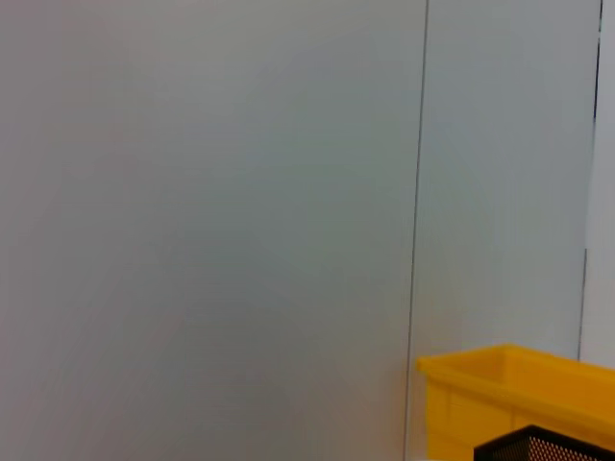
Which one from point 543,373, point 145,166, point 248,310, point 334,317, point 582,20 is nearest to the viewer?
point 145,166

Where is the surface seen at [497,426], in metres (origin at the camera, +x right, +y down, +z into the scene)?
(0.155, 0.154, 0.467)

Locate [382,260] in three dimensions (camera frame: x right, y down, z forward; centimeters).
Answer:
(7.3, 2.5, 52.5)

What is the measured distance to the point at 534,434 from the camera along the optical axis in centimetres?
40.5

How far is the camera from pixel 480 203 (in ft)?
2.07

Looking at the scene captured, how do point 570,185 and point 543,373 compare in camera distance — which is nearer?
point 543,373

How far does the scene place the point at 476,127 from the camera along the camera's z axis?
0.61m

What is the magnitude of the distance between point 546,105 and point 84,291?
1.957 feet

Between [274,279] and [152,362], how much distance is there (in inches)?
4.30

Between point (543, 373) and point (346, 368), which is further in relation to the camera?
point (543, 373)

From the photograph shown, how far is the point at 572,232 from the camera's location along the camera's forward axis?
79.7 cm

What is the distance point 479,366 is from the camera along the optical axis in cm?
56.7

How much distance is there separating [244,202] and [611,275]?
0.61 meters

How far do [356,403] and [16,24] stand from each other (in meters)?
0.39

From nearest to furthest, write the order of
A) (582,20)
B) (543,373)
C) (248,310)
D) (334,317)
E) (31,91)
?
(31,91) → (248,310) → (334,317) → (543,373) → (582,20)

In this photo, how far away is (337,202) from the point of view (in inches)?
18.94

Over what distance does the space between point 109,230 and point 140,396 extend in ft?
0.36

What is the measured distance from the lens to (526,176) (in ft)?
2.28

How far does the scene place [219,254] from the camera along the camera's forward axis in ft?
1.34

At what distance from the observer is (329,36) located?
46.2cm

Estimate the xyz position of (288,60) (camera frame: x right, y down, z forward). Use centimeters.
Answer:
(-0.9, -12.8, 43.7)

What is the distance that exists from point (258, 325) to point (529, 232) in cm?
42.0

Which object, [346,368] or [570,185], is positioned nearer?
[346,368]
